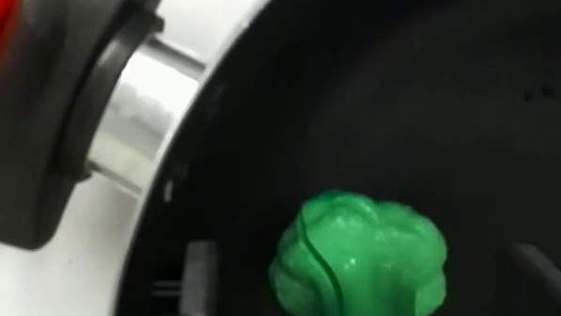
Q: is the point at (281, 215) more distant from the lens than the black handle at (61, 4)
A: yes
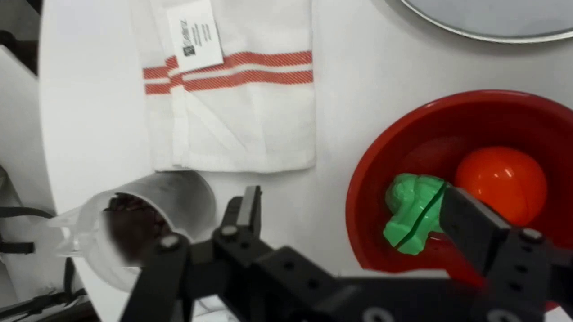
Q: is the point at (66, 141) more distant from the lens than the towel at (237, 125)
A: yes
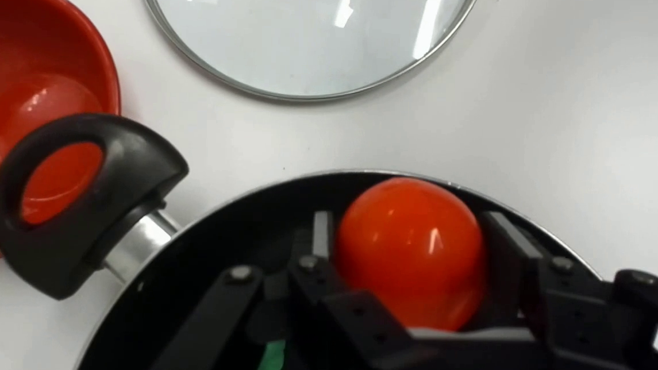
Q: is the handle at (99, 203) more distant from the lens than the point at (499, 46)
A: no
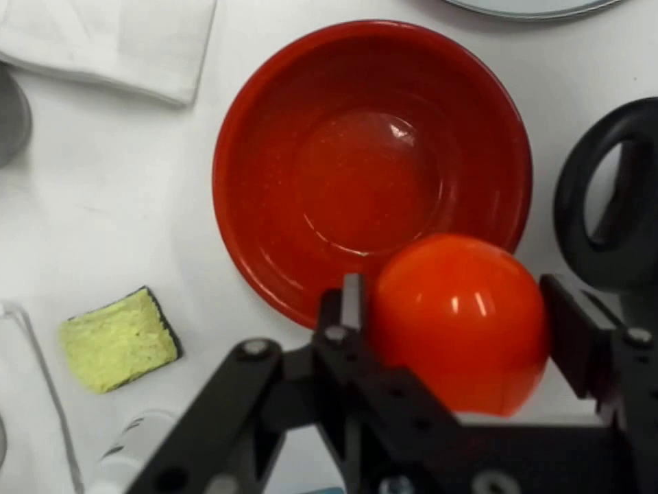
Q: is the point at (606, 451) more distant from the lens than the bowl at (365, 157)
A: no
